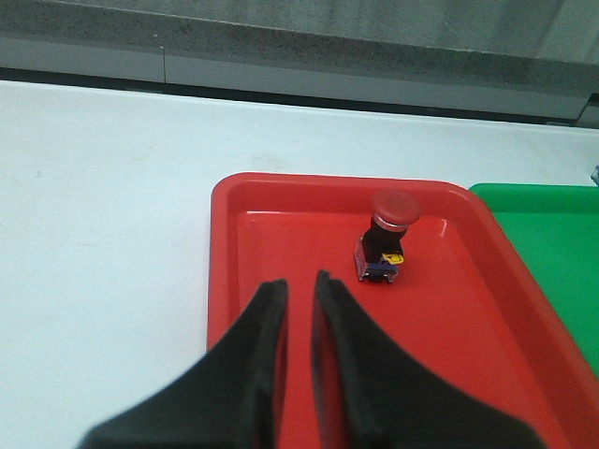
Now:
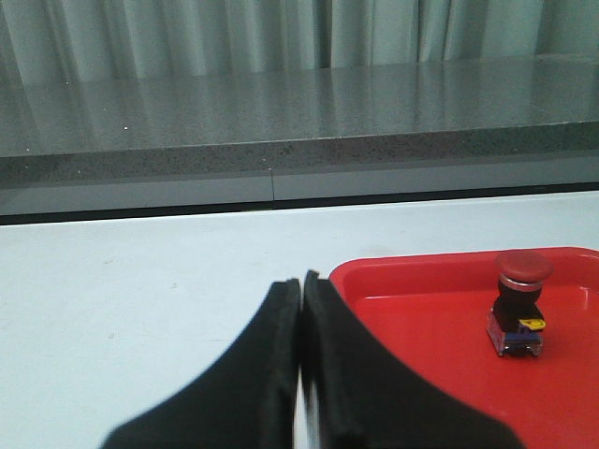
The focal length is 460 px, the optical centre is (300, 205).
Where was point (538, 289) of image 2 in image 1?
[404, 230]
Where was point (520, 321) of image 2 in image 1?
[383, 255]
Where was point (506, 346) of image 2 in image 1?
[367, 273]
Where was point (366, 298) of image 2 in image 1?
[249, 212]
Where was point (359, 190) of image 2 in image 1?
[260, 87]
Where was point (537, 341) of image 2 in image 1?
[394, 272]
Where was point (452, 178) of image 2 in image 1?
[355, 88]
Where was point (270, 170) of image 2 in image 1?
[162, 49]
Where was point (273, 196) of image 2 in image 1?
[164, 78]
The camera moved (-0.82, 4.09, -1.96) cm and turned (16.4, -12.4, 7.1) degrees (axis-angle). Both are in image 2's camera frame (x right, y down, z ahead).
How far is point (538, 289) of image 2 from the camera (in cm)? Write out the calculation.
Same point in image 1: (404, 230)
Lens distortion: small
With the camera's turn undone = (404, 230) rotated by (-16.4, 12.4, -7.1) degrees = (538, 354)
Shift in y = 354 - 289 = 65 px
Pixels from centre = 354 - 205 = 149 px
Depth = (focal length × move down - pixels from centre × move ahead) / shift = (460 × 4.09 - 149 × (-1.96)) / 65 = (1881.4 - (-292.04)) / 65 = 2173.44 / 65 = 33.4 cm
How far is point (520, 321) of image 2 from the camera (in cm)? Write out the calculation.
Same point in image 1: (383, 255)
Lens distortion: small
With the camera's turn undone = (383, 255) rotated by (-16.4, 12.4, -7.1) degrees = (519, 386)
Shift in y = 386 - 321 = 65 px
Pixels from centre = 386 - 205 = 181 px
Depth = (focal length × move down - pixels from centre × move ahead) / shift = (460 × 4.09 - 181 × (-1.96)) / 65 = (1881.4 - (-354.76)) / 65 = 2236.16 / 65 = 34.4 cm
